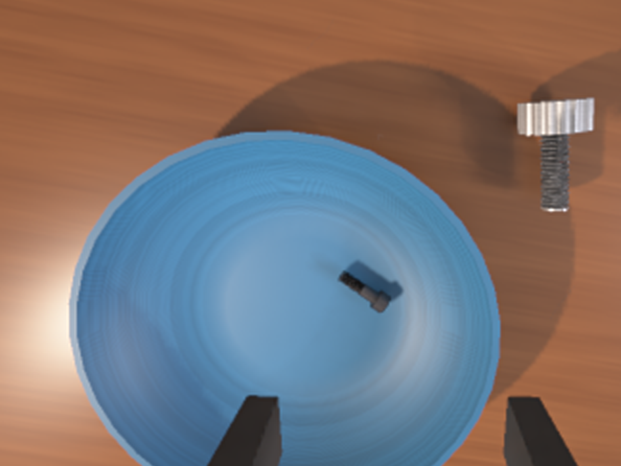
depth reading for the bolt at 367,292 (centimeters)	20.0
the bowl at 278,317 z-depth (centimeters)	21.9
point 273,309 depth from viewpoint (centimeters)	21.9
